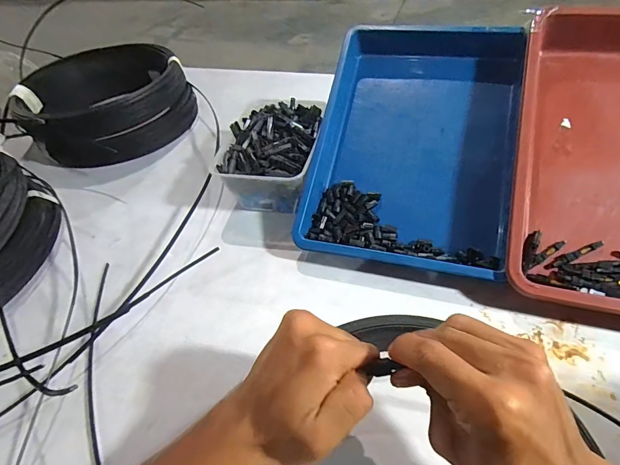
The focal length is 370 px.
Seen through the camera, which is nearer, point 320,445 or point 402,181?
point 320,445

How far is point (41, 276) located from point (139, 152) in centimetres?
24.1

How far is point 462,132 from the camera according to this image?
442 millimetres

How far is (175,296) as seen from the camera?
42.1 centimetres

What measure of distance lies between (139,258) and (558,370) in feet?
1.519

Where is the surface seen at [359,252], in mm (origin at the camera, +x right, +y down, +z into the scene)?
(55, 22, 404)

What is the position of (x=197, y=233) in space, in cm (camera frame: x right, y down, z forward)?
(-14.1, 0.1, 48.4)

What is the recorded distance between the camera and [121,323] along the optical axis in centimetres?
40.4

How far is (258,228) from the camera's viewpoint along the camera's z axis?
0.477 m

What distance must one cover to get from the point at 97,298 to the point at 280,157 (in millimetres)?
261

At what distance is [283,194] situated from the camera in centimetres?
45.7

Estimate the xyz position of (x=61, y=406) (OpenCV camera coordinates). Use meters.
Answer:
(-0.220, 0.156, 0.352)

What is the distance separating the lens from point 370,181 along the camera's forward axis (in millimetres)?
453

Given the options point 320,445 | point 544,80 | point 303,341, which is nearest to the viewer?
point 320,445

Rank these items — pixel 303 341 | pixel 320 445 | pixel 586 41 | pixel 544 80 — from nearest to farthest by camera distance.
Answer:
pixel 320 445
pixel 303 341
pixel 544 80
pixel 586 41

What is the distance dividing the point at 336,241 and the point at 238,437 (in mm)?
230

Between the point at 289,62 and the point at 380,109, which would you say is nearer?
the point at 380,109

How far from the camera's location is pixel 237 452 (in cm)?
22.7

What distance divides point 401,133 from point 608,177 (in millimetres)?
239

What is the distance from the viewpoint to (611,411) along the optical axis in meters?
0.279

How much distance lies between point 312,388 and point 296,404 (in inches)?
0.49

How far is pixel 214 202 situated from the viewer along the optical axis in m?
0.518

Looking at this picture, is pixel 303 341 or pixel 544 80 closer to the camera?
pixel 303 341
